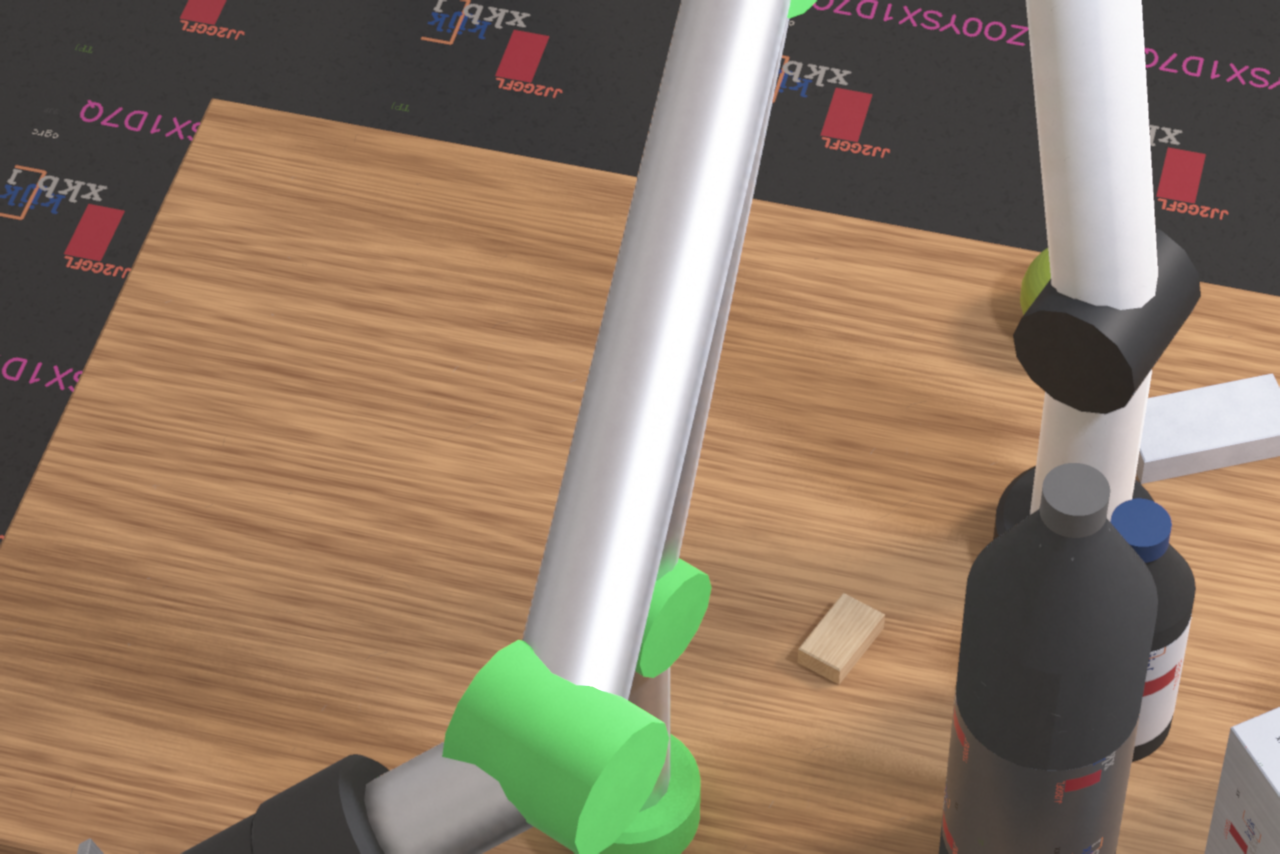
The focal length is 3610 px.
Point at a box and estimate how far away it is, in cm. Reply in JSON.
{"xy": [1210, 428], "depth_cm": 199.2}
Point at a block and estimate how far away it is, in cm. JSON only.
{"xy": [841, 638], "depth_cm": 191.0}
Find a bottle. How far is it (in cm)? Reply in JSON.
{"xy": [1049, 680], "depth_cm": 163.2}
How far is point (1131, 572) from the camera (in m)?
1.629
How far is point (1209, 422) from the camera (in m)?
1.994
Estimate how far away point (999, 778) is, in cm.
170.4
